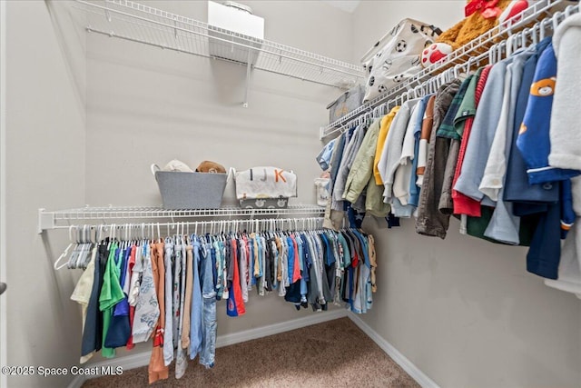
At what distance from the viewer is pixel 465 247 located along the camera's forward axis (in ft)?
3.71

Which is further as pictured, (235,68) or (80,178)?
(235,68)

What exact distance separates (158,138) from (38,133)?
61cm

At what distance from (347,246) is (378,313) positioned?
677mm

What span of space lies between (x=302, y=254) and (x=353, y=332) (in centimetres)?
98

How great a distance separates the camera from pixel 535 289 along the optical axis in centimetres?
88

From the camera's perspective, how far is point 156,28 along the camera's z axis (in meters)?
1.46

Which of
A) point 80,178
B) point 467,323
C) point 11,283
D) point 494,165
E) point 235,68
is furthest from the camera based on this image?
point 235,68

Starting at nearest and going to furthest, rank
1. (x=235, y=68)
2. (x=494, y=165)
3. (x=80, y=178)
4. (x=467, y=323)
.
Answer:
(x=494, y=165) → (x=467, y=323) → (x=80, y=178) → (x=235, y=68)

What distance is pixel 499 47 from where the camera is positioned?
2.51 feet

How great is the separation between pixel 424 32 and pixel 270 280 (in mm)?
1678

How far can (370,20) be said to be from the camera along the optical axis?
1.90m

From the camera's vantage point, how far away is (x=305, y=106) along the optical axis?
193 centimetres

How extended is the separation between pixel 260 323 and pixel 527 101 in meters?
2.02

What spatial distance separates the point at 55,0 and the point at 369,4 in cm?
218

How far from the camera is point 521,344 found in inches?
36.4

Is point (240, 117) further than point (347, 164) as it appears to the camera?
Yes

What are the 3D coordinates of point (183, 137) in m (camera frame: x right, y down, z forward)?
(-0.79, -0.42, 1.58)

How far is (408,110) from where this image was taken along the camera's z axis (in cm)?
98

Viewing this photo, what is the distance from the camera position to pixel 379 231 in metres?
1.72

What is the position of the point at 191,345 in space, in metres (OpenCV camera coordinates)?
(-0.54, 0.82, 1.16)

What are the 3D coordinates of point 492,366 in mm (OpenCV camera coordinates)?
(962, 821, 1019)

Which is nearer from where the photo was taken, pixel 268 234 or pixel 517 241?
pixel 517 241
